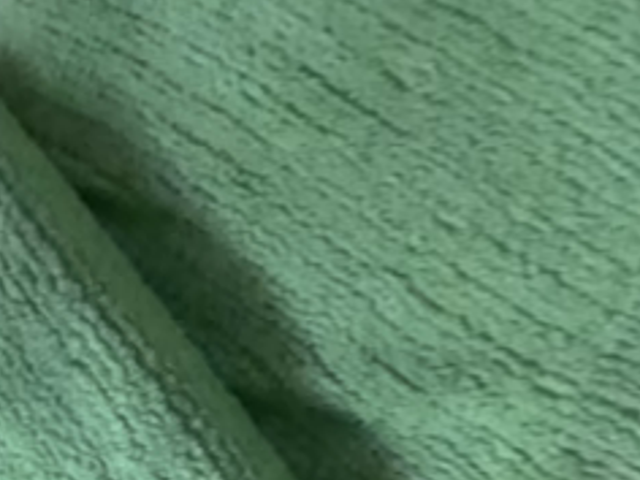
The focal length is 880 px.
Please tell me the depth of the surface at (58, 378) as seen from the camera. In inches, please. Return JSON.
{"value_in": 6.2}
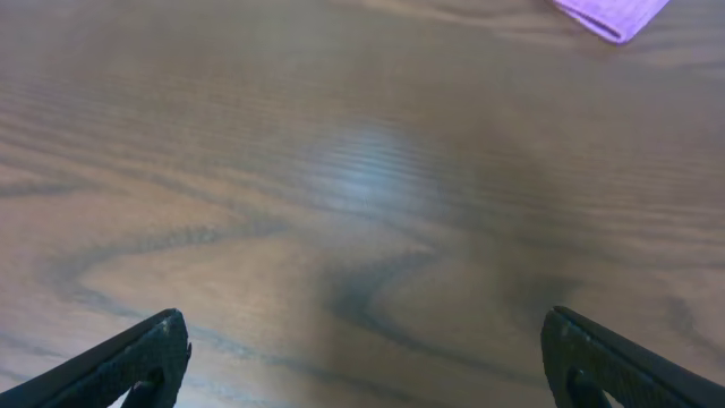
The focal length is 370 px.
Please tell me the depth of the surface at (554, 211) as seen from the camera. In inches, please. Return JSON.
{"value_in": 8.4}
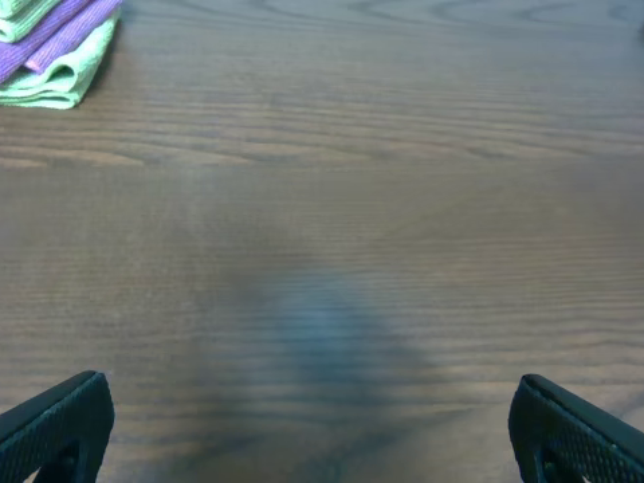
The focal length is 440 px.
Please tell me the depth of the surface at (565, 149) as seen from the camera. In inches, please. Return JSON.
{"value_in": 14.1}
